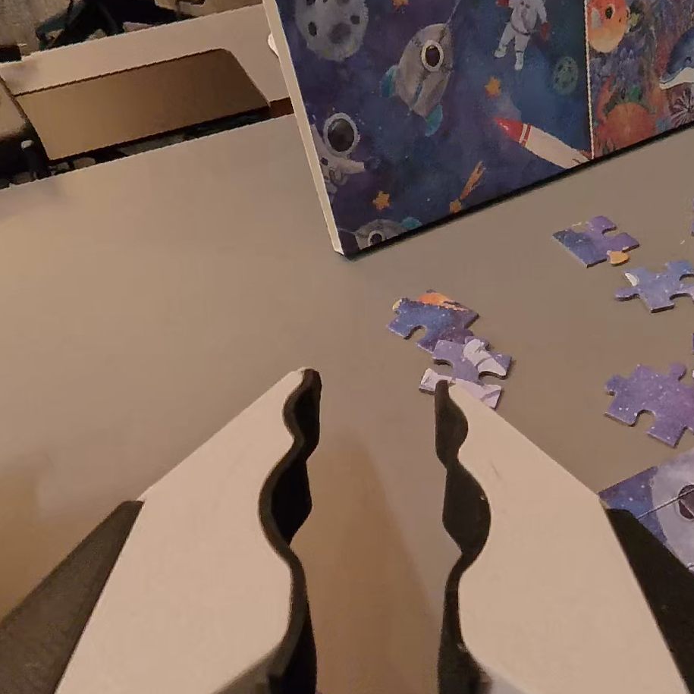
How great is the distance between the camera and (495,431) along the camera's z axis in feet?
0.363

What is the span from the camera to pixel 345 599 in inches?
7.22

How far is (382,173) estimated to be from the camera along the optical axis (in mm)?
295

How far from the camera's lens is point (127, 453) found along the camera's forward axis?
0.234 metres

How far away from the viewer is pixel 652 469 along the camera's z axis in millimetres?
205

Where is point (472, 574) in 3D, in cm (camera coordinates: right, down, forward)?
(1.7, 3.1, 7.8)

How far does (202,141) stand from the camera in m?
0.394

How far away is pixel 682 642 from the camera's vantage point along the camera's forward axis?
6.6 cm

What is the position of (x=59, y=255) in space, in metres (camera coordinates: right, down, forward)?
(-0.140, -0.041, 0.326)

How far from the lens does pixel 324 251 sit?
0.311 metres

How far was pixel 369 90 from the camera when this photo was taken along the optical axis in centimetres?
28.2

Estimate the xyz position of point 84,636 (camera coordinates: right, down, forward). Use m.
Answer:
(-0.031, 0.035, 0.071)
